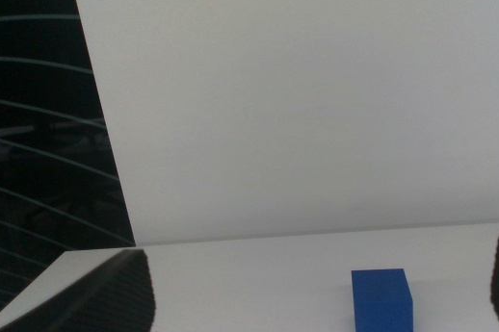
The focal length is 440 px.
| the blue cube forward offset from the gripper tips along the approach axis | 21 cm |
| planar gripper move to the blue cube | 6 cm to the right / 16 cm down |
